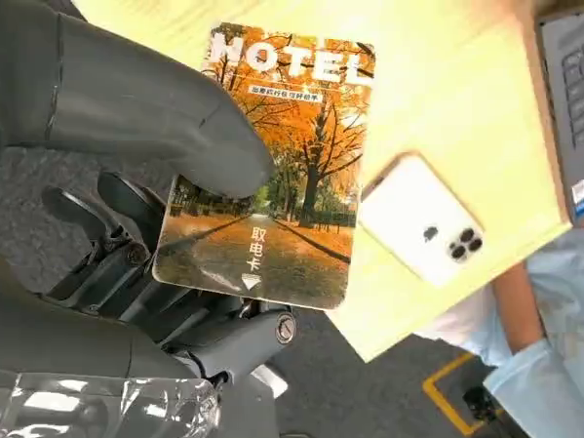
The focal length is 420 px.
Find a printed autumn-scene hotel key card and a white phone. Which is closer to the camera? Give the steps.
Printed autumn-scene hotel key card: at (225, 249), depth ~ 12.1 cm
White phone: at (414, 217), depth ~ 42.6 cm
Compare the depths: 12.1 < 42.6
Answer: printed autumn-scene hotel key card
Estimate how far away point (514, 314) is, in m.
0.727
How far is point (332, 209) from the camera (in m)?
0.120
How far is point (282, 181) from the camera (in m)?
0.122
